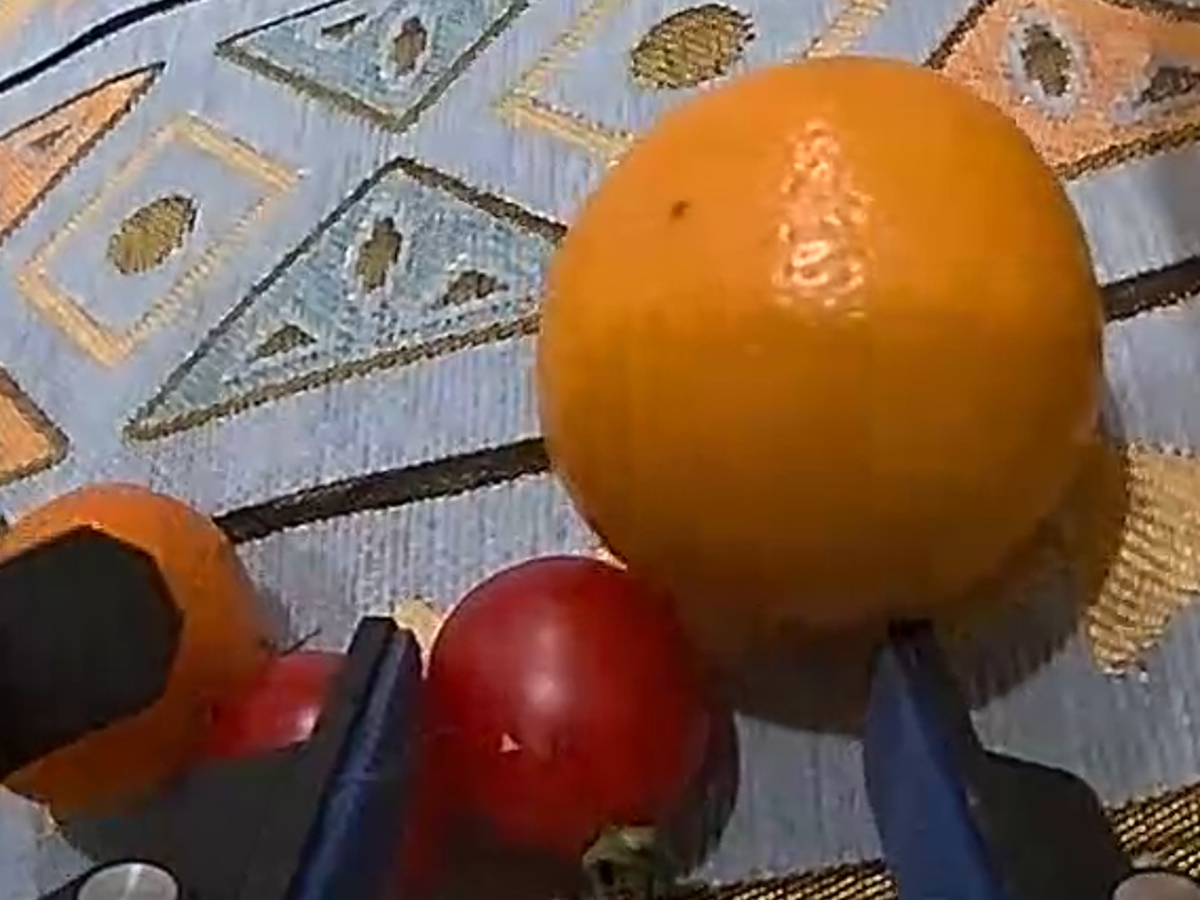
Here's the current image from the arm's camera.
Query: Right or left: which way would the large orange at x=820, y=313 need to move to be horizontally centred in the frame?
Result: left
Query: Looking at the gripper camera image, is the large orange at x=820, y=313 wider than 2 cm? Write 1 for yes and 0 for no.
Result: 1
